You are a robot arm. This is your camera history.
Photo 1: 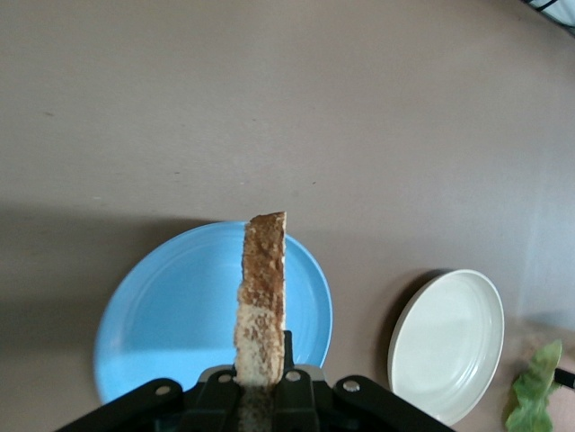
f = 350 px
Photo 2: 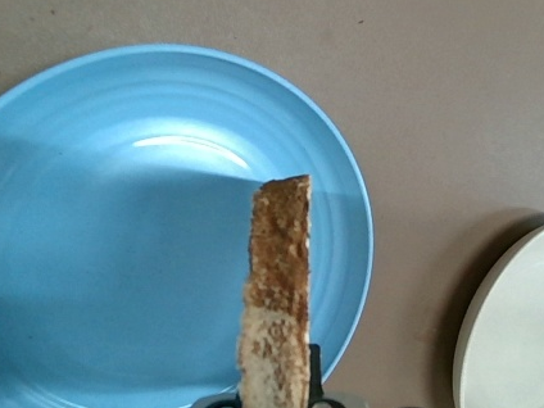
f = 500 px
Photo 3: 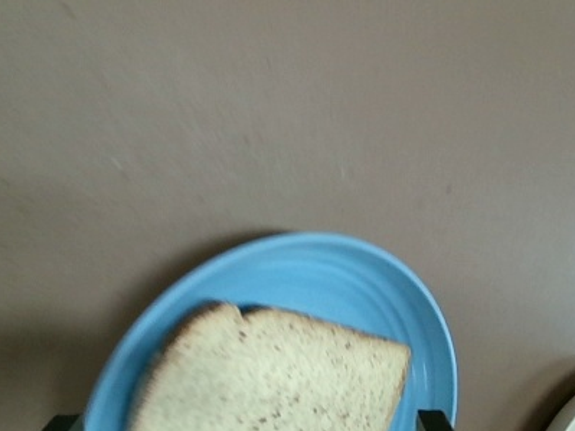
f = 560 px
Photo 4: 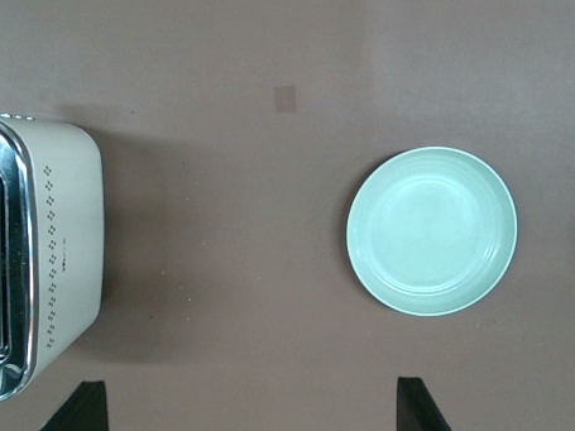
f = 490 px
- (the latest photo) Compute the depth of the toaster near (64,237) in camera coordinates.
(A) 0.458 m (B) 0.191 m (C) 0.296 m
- (A) 0.458 m
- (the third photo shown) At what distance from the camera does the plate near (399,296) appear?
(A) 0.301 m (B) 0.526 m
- (A) 0.301 m
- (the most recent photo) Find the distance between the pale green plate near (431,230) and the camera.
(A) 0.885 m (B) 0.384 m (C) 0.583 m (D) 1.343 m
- (C) 0.583 m
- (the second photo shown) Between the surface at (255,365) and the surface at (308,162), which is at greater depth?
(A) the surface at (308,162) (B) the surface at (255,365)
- (A) the surface at (308,162)
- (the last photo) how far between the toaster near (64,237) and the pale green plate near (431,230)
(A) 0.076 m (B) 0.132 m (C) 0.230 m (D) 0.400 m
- (D) 0.400 m
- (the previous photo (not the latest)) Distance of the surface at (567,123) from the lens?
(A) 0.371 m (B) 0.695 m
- (A) 0.371 m
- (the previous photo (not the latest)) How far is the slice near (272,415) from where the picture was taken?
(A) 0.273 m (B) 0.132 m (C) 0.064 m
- (A) 0.273 m
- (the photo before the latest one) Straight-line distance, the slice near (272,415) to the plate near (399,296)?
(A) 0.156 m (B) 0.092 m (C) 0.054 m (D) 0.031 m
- (B) 0.092 m
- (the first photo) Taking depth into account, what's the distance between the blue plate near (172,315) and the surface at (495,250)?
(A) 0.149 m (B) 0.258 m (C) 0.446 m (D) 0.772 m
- (C) 0.446 m
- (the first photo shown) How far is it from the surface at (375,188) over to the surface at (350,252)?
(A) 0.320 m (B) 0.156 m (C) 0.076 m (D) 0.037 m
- (C) 0.076 m
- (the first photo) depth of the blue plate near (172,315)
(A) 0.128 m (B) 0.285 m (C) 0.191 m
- (B) 0.285 m
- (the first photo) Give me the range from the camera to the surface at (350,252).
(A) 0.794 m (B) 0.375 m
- (B) 0.375 m
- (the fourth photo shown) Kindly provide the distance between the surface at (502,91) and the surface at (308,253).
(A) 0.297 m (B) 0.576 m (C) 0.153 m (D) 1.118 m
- (A) 0.297 m
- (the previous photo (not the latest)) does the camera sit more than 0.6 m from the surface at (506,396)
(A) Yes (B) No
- (B) No
